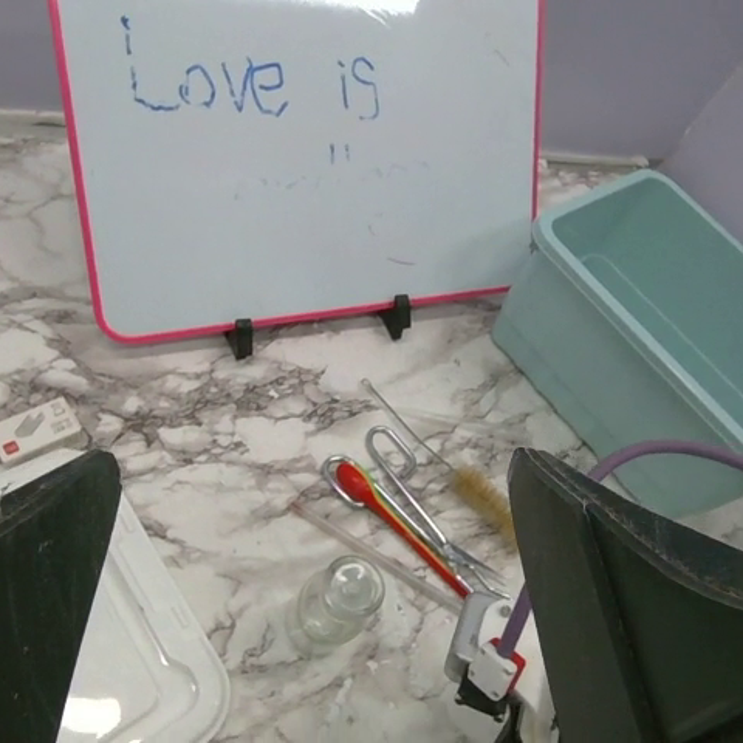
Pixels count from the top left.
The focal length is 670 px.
The horizontal offset in the image from the tool tip to the pink-framed whiteboard at (304, 161) is 2.7 cm to the left.
The camera is separated from the pink-framed whiteboard at (304, 161) by 54.2 cm.
